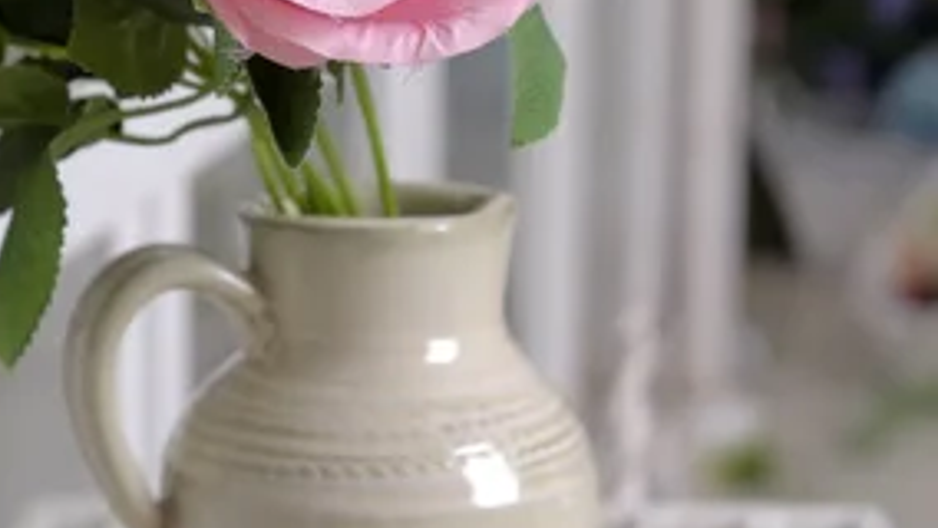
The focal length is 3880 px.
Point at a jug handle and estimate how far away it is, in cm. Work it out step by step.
Location: (104, 358)
Edge pixels: (113, 513), (163, 249)
Apparent size = √((163 − 113)² + (513 − 249)²) = 269 px
True size ≈ 7.9 cm
Depth = focal length × true size ÷ apparent size = 3880 × 7.9 ÷ 269 = 113.9 cm
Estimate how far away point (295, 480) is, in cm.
110.2
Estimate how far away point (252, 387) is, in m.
1.131
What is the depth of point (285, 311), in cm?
113.0
